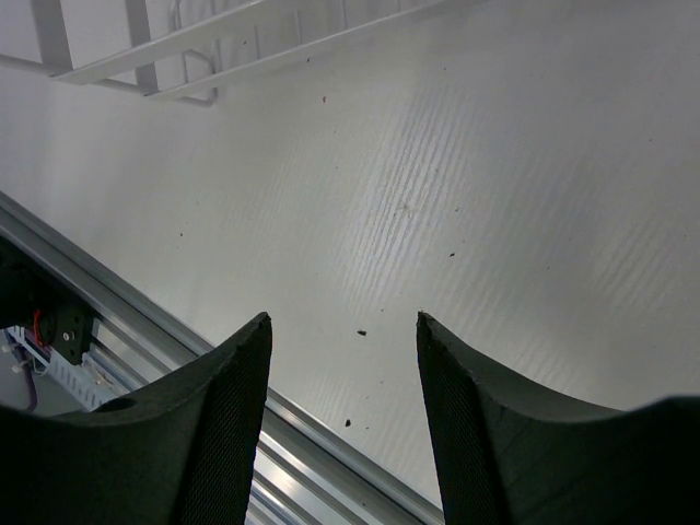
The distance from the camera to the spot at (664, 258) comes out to 19.5 centimeters.
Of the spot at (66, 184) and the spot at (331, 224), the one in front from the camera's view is the spot at (331, 224).
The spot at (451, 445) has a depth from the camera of 9.9 centimeters.
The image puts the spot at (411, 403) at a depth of 27.0 centimeters.
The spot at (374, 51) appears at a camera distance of 24.1 centimeters.
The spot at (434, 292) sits 25.0 centimeters from the camera.
